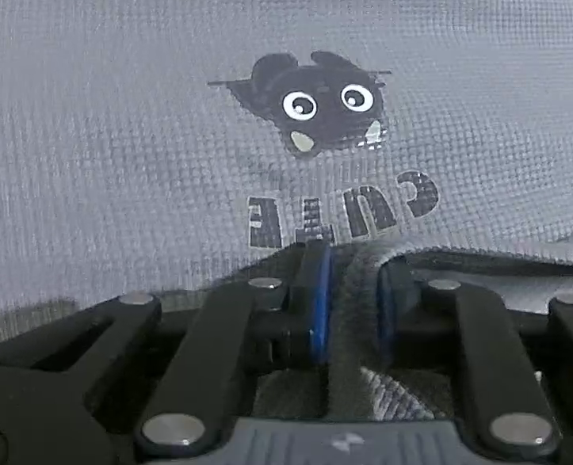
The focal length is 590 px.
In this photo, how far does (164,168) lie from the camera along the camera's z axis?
15.9 centimetres

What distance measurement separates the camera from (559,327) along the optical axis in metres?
0.09

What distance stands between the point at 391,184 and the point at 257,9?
0.07m

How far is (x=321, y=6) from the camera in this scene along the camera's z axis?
19.2 cm

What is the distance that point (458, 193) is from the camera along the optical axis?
0.18 m

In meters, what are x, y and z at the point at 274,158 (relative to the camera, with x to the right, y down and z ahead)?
(-0.003, -0.021, 0.167)

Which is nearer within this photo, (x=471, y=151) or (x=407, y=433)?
(x=407, y=433)

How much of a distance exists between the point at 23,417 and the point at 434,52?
176mm

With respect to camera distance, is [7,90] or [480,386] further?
[7,90]

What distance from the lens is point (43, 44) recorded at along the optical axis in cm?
16.6

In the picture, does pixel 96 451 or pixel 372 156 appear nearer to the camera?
pixel 96 451

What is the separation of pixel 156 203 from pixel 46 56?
5.9 centimetres

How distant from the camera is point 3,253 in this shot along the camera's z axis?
5.63 inches

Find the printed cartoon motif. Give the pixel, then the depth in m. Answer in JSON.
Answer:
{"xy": [314, 106], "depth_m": 0.177}

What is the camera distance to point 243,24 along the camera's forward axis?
18.3 centimetres

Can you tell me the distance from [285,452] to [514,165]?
0.15m

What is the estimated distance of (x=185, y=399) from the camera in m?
0.08

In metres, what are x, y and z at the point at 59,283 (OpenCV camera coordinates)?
(-0.057, 0.014, 0.144)
